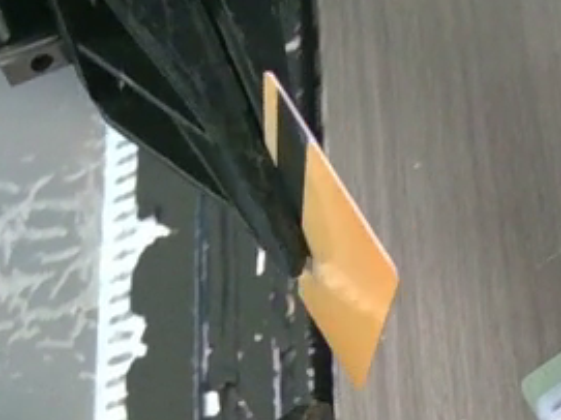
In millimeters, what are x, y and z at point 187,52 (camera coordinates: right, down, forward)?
(-19, -34, 214)

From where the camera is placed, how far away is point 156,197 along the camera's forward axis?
1.556 feet

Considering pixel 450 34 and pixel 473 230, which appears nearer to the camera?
pixel 473 230

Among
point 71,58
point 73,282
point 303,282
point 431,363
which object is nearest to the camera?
point 303,282

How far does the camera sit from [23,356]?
0.49 meters

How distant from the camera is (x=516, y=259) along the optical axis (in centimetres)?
33.8

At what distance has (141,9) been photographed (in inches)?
8.29

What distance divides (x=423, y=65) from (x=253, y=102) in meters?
0.20

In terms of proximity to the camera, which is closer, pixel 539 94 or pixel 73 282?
pixel 539 94

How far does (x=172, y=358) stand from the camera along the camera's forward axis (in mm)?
427

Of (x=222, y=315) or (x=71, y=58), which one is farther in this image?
(x=222, y=315)

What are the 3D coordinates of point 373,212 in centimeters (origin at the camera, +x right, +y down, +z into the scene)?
(4.1, 0.1, 39.1)

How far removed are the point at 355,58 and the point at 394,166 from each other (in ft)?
0.21

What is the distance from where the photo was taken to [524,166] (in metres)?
0.35

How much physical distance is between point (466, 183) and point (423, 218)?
0.02 m

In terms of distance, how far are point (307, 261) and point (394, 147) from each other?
0.18 metres

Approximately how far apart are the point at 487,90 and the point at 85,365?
237 mm

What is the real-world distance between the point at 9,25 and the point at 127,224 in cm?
23.4

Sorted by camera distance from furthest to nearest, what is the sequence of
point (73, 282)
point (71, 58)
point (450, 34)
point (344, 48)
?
point (73, 282) > point (344, 48) > point (450, 34) > point (71, 58)

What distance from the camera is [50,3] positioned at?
0.24 m

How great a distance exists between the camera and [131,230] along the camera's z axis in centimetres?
47.7

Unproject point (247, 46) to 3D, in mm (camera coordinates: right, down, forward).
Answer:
(-6, -37, 216)

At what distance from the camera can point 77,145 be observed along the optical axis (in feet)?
1.74
